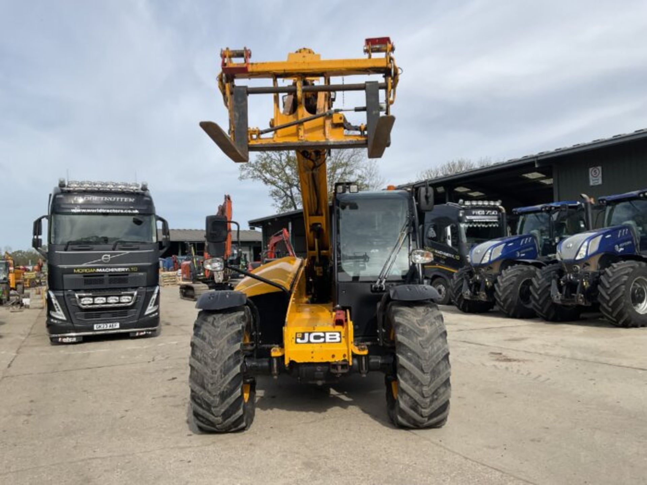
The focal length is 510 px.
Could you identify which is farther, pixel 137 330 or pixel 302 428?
pixel 137 330

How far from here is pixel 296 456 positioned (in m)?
4.04

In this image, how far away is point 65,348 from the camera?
33.5 feet

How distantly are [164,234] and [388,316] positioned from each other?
7890 millimetres

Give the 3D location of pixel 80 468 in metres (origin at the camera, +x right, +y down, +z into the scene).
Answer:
(-1.89, 1.76, 4.00)

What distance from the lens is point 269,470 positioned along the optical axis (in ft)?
12.4

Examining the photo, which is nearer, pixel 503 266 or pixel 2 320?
pixel 503 266

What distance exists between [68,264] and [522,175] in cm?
1550

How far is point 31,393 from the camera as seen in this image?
21.3ft

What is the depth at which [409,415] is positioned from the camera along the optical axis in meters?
4.33

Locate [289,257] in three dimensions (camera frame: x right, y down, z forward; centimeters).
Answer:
(-47, 21, 725)

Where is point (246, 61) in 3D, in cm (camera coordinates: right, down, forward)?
(-73, -172, 487)

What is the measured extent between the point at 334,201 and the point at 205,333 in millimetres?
2026

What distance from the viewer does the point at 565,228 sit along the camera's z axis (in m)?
12.7

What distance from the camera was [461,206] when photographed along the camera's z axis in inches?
607

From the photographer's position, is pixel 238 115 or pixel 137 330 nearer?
pixel 238 115

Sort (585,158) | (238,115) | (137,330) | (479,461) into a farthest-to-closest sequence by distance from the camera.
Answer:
1. (585,158)
2. (137,330)
3. (238,115)
4. (479,461)

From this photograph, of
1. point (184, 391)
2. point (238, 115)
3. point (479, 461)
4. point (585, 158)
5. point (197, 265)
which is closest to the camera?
point (479, 461)

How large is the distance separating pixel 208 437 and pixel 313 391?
68.5 inches

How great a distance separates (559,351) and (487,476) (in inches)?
201

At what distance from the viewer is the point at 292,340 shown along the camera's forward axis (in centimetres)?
451

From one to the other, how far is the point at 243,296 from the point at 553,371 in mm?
4347

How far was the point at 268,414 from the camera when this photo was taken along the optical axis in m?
5.16
